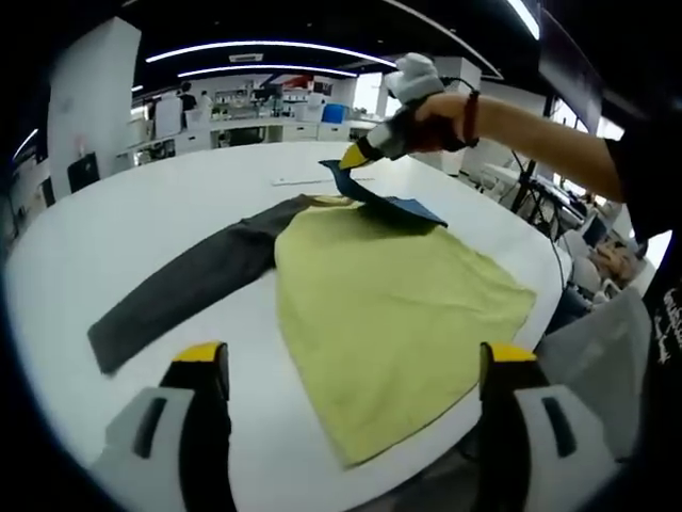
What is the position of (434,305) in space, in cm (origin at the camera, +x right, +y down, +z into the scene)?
(10.5, 6.7, 26.6)

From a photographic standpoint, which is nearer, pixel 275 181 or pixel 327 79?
pixel 275 181

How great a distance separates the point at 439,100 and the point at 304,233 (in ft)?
0.893

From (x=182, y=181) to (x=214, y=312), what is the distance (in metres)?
0.528

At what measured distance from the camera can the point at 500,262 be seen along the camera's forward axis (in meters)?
0.373

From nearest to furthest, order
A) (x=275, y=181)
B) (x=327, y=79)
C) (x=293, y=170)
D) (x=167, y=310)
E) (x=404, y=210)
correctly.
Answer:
(x=167, y=310), (x=404, y=210), (x=275, y=181), (x=293, y=170), (x=327, y=79)

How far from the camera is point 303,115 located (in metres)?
2.204

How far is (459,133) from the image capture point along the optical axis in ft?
0.718

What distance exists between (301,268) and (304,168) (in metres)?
0.478

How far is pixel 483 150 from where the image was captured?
402.4 cm

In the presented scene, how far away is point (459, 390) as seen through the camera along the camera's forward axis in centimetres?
17.2

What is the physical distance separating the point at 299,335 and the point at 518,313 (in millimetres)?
310

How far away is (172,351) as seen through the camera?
15.7cm

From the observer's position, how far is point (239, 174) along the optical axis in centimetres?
57.2

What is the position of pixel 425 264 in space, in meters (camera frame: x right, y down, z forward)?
(0.115, 0.018, 0.334)

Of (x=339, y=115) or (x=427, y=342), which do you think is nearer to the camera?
(x=427, y=342)

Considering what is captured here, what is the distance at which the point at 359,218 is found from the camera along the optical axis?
1.347 feet

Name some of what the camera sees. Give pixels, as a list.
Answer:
- table [129,224]
